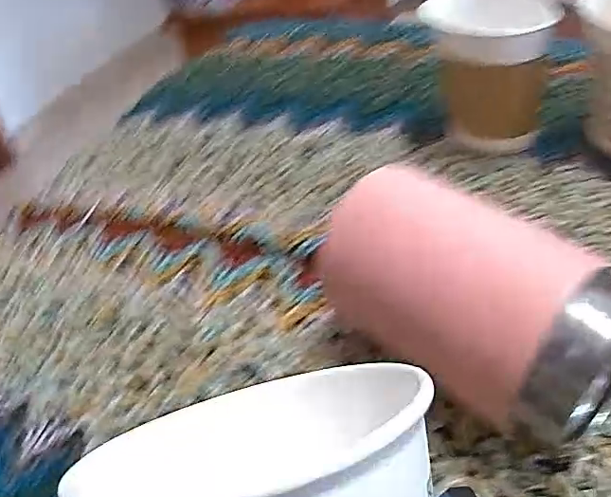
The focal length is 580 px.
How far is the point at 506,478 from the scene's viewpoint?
0.563 ft

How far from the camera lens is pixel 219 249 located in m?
0.294

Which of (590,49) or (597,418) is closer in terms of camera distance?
(597,418)

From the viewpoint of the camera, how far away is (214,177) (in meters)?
0.349

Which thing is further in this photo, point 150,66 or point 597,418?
point 150,66

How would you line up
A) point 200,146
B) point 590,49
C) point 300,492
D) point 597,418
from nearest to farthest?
point 300,492
point 597,418
point 590,49
point 200,146

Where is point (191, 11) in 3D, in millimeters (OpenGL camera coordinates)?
(-278, 614, -1396)

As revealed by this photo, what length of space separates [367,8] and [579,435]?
1.390 metres

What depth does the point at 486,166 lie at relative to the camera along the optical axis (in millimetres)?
312

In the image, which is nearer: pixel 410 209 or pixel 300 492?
pixel 300 492

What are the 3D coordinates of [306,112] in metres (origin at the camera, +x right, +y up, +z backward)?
(0.001, 0.094, -0.398)

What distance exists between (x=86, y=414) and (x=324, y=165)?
0.192 meters

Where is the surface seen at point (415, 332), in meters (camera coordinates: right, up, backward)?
(0.034, -0.026, -0.179)

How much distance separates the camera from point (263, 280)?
10.55 inches

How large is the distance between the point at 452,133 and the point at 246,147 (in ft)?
0.422

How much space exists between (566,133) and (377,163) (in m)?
0.121

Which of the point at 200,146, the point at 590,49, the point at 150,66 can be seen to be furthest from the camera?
the point at 150,66

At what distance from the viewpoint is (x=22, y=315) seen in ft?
0.931

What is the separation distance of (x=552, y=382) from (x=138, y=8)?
287.5 cm

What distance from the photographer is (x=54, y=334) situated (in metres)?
0.267

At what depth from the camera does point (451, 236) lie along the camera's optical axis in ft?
0.582

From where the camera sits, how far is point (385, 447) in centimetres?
7.8

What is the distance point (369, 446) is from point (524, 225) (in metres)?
0.122
